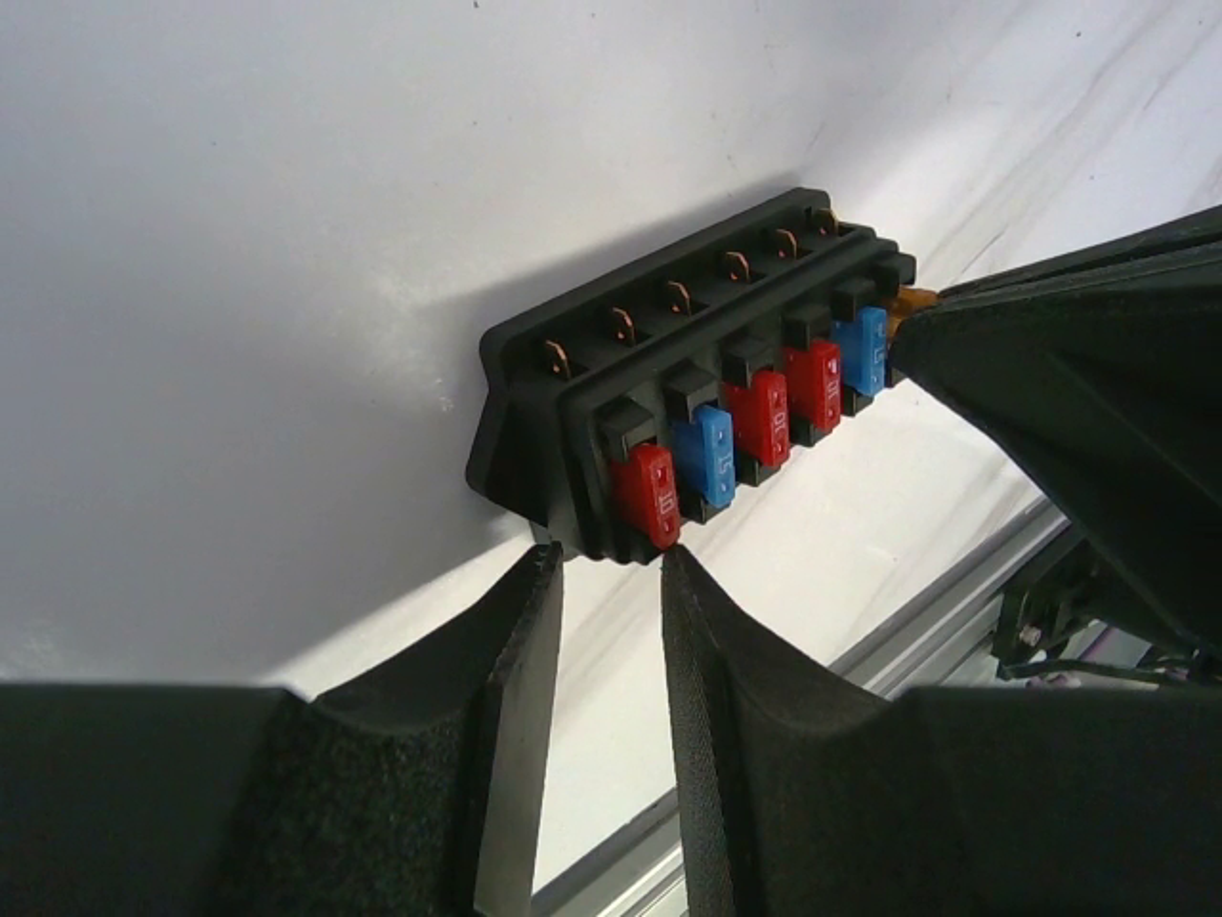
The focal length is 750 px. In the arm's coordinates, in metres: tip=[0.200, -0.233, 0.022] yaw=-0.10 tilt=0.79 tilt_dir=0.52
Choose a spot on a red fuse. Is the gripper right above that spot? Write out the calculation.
Red fuse: pixel (646, 497)
Where the gripper would land: (537, 521)
Offset right in the picture ~ -0.001 m
Offset up in the picture ~ 0.021 m
Picture right, in the arm's axes = (cos(yaw), sin(yaw)) = (cos(-0.10), sin(-0.10)) = (0.995, -0.100)
Picture up, in the arm's axes = (-sin(yaw), cos(yaw)) = (0.100, 0.995)
Move = offset right * picture right + offset up * picture up = -0.001 * (0.995, -0.100) + 0.021 * (0.100, 0.995) = (0.001, 0.021) m
New position = tip + move = (0.200, -0.233) + (0.001, 0.021) = (0.201, -0.212) m
Distance to move = sqrt(0.001**2 + 0.021**2) = 0.021 m
Lined up (within 0.02 m)? 0.021 >= 0.02, so no
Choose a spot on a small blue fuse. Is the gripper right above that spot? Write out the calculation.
Small blue fuse: pixel (701, 449)
Where the gripper would land: (537, 521)
Offset right in the picture ~ 0.012 m
Offset up in the picture ~ 0.026 m
Picture right, in the arm's axes = (cos(yaw), sin(yaw)) = (cos(-0.10), sin(-0.10)) = (0.995, -0.100)
Picture up, in the arm's axes = (-sin(yaw), cos(yaw)) = (0.100, 0.995)
Move = offset right * picture right + offset up * picture up = 0.012 * (0.995, -0.100) + 0.026 * (0.100, 0.995) = (0.015, 0.025) m
New position = tip + move = (0.200, -0.233) + (0.015, 0.025) = (0.215, -0.208) m
Distance to move = sqrt(0.015**2 + 0.025**2) = 0.029 m
Lined up (within 0.02 m)? 0.029 >= 0.02, so no
